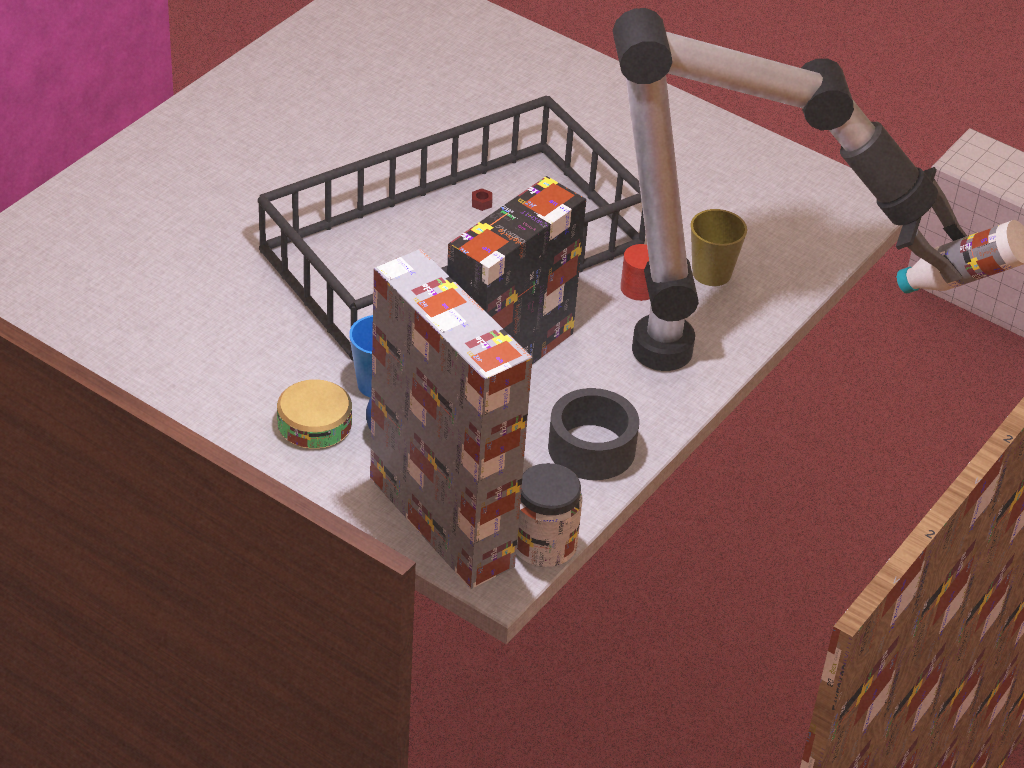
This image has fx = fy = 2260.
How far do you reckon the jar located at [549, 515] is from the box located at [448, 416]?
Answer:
I'd say 17 cm.
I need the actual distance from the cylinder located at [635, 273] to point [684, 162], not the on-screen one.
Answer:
Roughly 29 cm in a straight line.
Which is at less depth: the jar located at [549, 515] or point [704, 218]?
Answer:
The jar located at [549, 515] is closest.
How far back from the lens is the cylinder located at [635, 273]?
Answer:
Looks like 274 cm.
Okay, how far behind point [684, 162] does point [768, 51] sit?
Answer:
141 cm, approximately.
